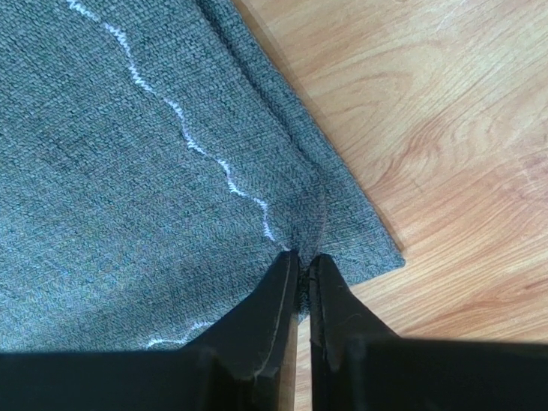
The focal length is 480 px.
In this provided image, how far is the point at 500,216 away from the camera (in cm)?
15.4

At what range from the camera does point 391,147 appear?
140 millimetres

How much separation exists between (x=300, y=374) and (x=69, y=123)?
0.15 metres

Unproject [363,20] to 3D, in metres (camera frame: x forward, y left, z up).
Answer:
(0.117, -0.022, 0.045)

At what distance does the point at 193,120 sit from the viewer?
0.451 ft

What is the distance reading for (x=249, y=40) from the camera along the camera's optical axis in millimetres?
121

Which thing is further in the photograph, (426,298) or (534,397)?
(426,298)

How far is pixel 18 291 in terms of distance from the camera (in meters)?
0.19

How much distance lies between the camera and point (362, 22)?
11.7 centimetres

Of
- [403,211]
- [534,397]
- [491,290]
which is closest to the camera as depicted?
[534,397]

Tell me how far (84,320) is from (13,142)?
8.3cm

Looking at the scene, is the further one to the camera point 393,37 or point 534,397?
point 393,37

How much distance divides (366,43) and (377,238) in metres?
0.07

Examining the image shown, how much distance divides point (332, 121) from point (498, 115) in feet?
0.15

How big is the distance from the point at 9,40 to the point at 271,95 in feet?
0.22

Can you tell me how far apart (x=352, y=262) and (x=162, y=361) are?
0.14m

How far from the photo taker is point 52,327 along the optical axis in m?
0.20

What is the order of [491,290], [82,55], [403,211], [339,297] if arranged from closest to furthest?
[339,297]
[82,55]
[403,211]
[491,290]

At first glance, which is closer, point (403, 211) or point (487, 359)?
point (487, 359)

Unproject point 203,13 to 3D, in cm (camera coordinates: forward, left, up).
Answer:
(11.8, 1.7, 4.7)

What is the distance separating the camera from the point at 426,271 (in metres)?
0.17

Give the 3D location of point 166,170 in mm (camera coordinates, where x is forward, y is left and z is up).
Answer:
(150, 32, 11)

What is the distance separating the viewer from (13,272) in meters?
0.18
